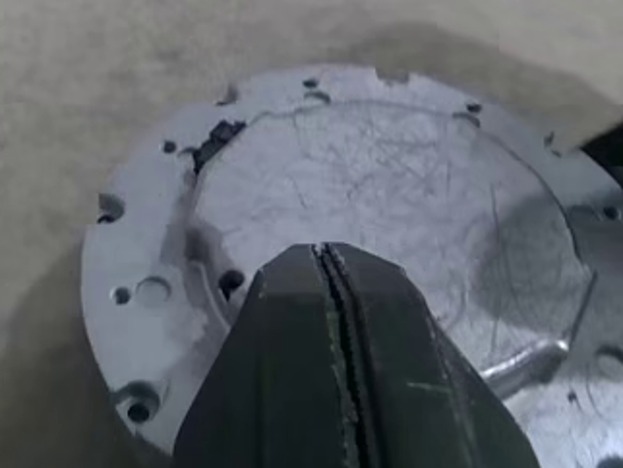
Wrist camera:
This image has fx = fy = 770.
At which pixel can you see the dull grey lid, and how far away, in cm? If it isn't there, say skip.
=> x=405, y=188, 12.3 centimeters
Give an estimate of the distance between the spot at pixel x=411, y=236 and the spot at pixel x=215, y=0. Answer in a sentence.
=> The spot at pixel x=215, y=0 lies at a distance from the spot at pixel x=411, y=236 of about 11.9 centimeters.
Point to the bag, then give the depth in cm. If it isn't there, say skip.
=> skip
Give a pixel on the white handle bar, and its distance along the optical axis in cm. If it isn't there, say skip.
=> skip
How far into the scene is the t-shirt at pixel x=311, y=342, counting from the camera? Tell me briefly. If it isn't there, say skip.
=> skip
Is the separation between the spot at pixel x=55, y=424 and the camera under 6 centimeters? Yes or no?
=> no
